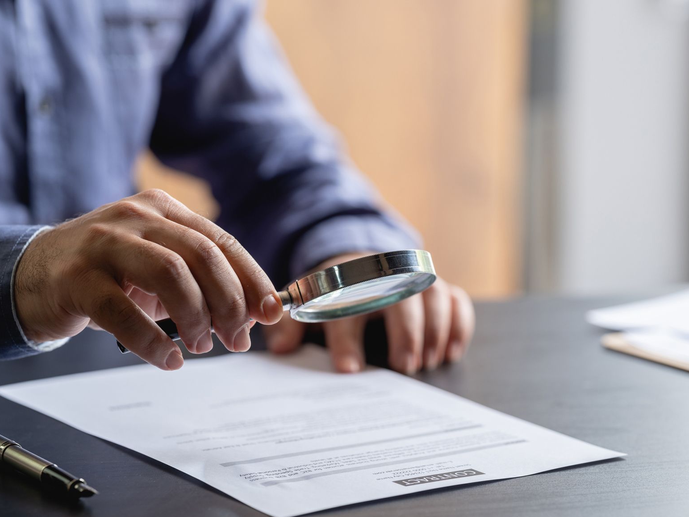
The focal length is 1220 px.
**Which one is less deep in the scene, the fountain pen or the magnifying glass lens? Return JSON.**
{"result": "fountain pen"}

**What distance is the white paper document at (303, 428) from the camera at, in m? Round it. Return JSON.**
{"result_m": 0.67}

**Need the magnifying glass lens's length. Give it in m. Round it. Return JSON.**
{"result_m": 0.09}

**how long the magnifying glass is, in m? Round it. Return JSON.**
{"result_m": 0.17}

